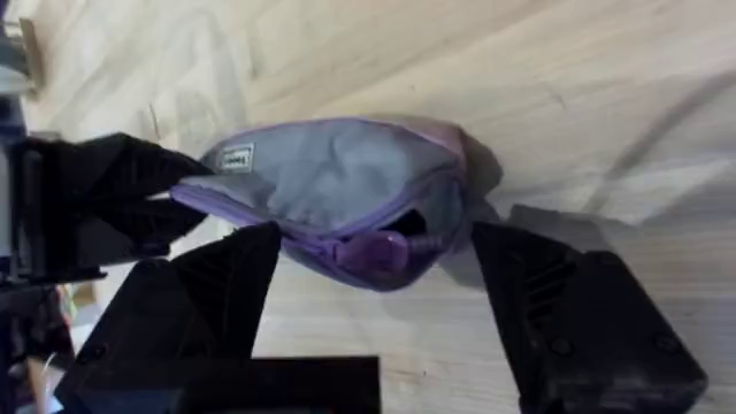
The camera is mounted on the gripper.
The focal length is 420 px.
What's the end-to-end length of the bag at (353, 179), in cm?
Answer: around 17.4cm
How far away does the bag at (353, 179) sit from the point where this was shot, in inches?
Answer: Depth: 8.6in.
